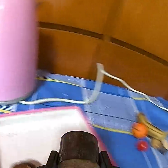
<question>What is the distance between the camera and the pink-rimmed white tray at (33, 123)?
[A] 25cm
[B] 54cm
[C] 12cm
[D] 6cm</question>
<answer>[A]</answer>
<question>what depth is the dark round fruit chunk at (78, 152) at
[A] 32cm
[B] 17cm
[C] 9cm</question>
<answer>[C]</answer>
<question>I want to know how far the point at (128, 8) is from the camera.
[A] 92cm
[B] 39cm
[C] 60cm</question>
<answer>[B]</answer>
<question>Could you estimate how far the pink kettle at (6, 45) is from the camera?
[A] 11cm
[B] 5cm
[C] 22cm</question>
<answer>[C]</answer>
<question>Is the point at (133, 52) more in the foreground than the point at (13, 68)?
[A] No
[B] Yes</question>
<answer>[A]</answer>
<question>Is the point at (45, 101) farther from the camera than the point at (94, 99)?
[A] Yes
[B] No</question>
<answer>[B]</answer>
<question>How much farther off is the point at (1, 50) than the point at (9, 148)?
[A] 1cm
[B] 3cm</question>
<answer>[B]</answer>
